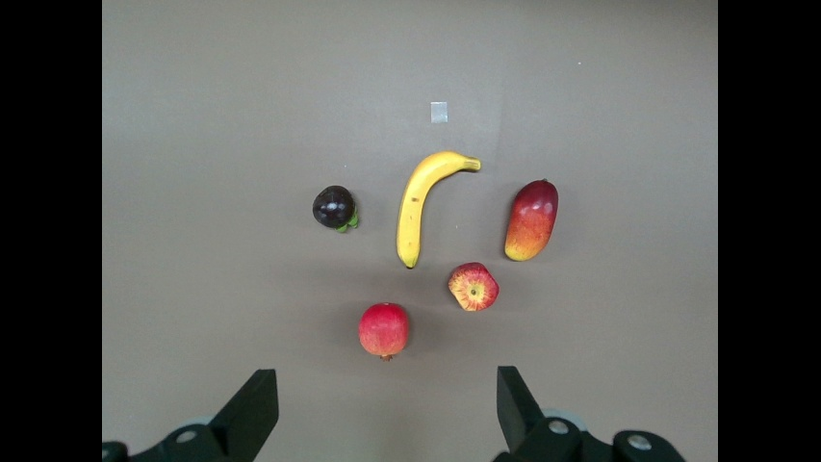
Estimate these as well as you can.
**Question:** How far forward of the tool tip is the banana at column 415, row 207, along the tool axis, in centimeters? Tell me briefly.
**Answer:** Around 38.4 cm to go.

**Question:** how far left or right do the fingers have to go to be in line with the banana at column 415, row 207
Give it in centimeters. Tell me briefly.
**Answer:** It comes to 1.3 cm right.

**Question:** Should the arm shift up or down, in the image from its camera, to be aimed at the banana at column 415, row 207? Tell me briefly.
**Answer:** Shift up.

